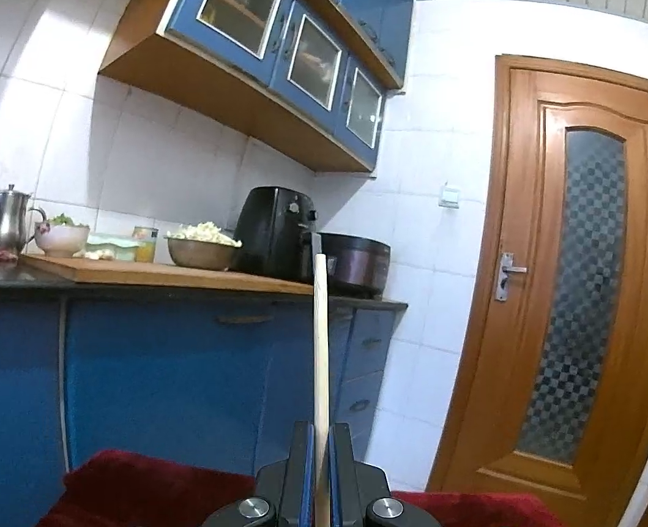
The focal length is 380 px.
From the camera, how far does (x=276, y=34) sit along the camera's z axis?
3.133 ft

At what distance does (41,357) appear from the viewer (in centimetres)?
38.0

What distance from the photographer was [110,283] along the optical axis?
1.494 feet

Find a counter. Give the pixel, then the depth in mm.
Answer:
(150,277), 507 mm

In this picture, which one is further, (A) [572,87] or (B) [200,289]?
(A) [572,87]

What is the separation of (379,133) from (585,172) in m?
0.87

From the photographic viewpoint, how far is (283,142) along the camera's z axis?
1403 mm

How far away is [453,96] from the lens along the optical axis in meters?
1.47

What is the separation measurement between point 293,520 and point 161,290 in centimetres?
53.4

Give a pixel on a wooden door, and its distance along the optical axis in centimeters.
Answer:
[584,296], 113.7 centimeters

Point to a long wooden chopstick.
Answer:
(322,358)

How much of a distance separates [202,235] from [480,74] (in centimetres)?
134.7

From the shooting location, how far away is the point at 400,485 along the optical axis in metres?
1.37

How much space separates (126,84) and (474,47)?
4.651 feet

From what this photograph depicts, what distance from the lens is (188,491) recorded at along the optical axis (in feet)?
1.04

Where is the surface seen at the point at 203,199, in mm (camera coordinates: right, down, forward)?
(-403, -228, 1228)

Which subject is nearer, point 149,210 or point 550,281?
point 149,210

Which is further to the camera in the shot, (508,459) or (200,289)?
(508,459)

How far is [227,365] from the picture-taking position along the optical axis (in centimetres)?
69.9

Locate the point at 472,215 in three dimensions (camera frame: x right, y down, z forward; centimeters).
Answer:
(56.7, -20.1, 138.4)
